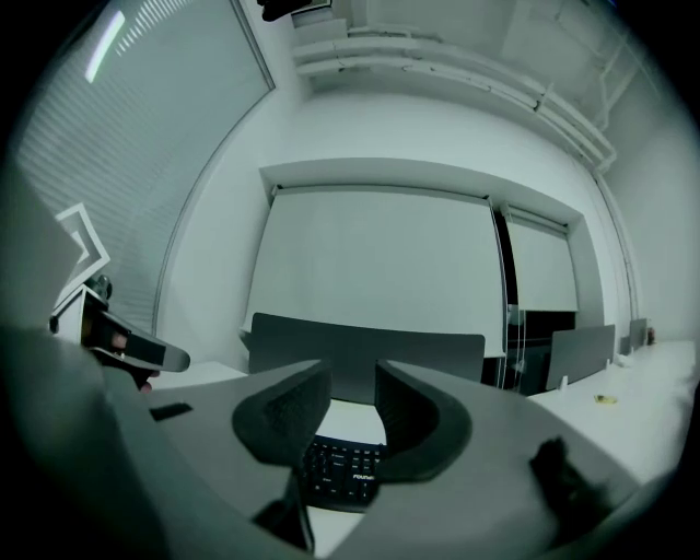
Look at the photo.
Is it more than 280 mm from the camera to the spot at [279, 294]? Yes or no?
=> Yes.
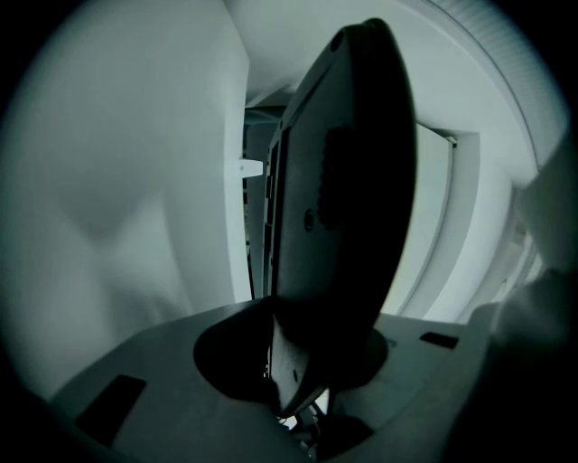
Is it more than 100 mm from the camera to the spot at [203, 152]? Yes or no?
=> Yes.
